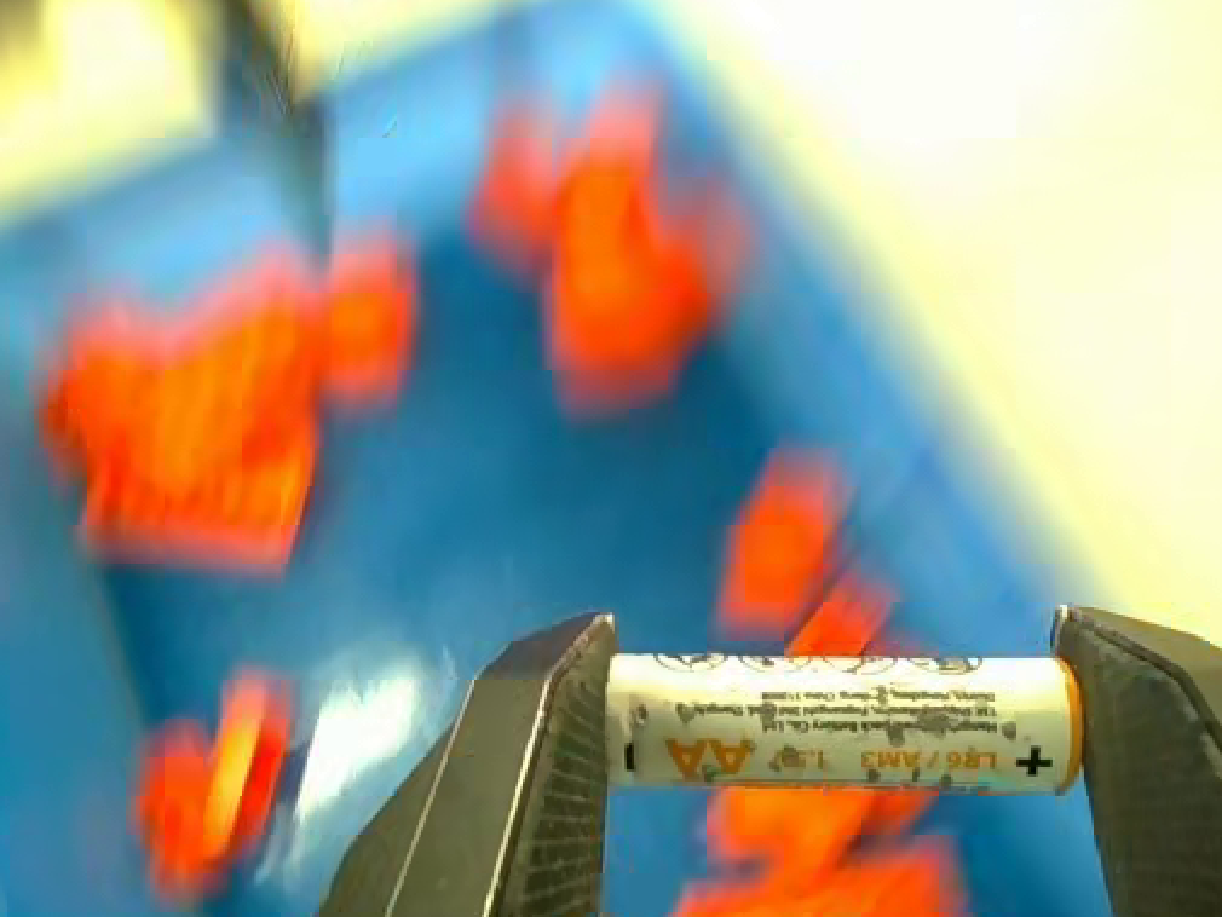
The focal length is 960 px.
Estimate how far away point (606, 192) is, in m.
0.26
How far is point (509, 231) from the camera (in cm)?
26.5
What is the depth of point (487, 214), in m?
0.27
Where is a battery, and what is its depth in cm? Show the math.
Location: (693, 719)
Opposite edges: (842, 785), (844, 659)
Size in pixels = sqrt((844 - 842)^2 + (785 - 659)^2) = 126 px
True size ≈ 1.3 cm
Distance from the camera = focal length * true size / size in pixels = 960 * 1.3 / 126 = 9.9 cm
